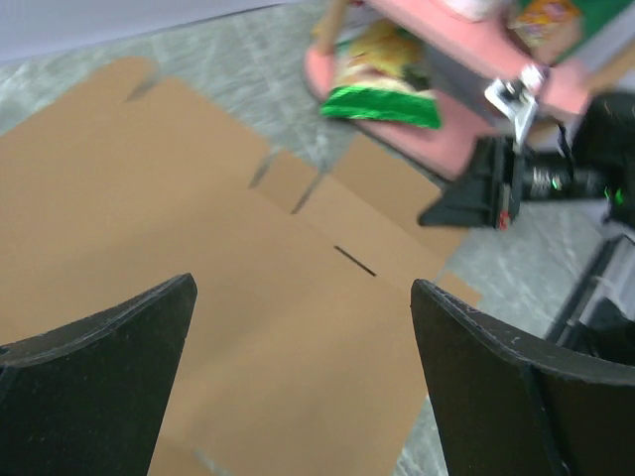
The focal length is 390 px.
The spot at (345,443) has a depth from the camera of 40.1 cm.
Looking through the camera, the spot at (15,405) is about 6.3 cm away.
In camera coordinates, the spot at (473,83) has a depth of 75.5 cm.
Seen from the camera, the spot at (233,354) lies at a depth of 40.4 cm.
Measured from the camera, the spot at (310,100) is 61.6 cm away.
